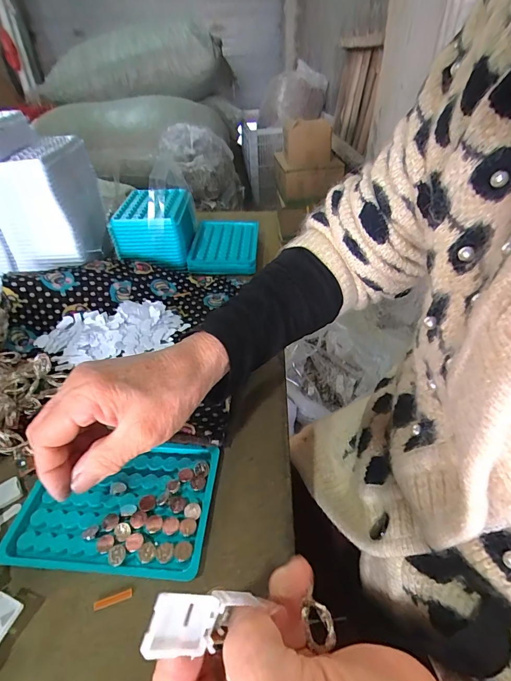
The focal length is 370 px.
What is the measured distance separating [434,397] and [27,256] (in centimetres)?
49.3

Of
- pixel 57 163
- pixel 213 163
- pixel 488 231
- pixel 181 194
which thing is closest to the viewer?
pixel 488 231

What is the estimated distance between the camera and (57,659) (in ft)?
0.664

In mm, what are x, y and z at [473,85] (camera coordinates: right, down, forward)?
(115, -135, 196)

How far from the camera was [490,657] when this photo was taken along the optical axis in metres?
0.208

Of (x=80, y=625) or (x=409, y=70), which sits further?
(x=409, y=70)

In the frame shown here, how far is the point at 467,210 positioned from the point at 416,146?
0.072 metres

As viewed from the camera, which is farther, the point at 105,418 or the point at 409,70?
the point at 409,70

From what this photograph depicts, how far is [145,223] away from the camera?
49.5 cm

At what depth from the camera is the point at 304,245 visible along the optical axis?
338mm

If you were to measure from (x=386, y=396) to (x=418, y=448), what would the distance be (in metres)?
0.152

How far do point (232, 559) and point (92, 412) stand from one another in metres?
0.130

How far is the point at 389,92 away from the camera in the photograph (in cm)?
135.4

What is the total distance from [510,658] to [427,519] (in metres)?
0.096

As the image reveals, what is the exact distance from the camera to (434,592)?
23.1 centimetres

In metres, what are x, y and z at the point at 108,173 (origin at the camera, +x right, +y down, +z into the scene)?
(-0.791, -0.900, 1.993)

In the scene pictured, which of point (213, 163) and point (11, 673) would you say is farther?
point (213, 163)

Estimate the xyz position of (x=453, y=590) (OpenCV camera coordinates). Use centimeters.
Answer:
(12.2, 15.4, 22.8)

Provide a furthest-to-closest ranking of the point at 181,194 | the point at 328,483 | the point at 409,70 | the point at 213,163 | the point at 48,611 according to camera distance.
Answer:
the point at 213,163, the point at 409,70, the point at 181,194, the point at 328,483, the point at 48,611

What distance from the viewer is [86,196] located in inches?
19.72

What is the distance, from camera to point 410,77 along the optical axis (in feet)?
4.120

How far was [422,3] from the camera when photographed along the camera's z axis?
110.4 cm

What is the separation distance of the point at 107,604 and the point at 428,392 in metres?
0.231
